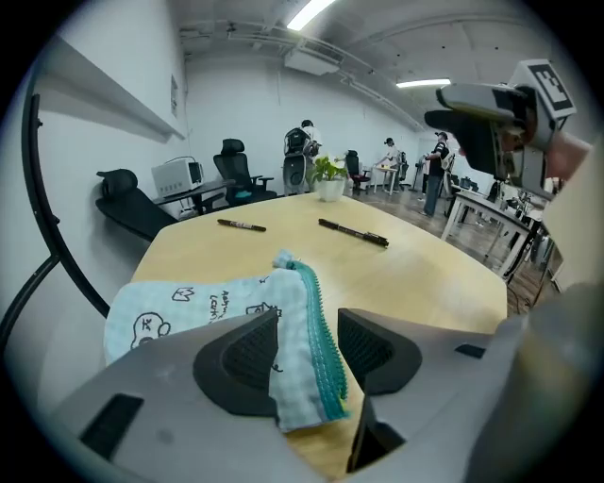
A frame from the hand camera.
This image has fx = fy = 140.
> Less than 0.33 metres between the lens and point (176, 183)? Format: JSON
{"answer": false}
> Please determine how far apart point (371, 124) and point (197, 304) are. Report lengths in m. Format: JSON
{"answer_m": 5.12}
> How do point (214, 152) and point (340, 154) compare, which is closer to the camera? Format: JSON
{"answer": "point (214, 152)"}
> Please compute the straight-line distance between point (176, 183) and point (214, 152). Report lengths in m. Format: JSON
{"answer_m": 1.83}
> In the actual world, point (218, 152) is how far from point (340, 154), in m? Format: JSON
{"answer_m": 2.84}
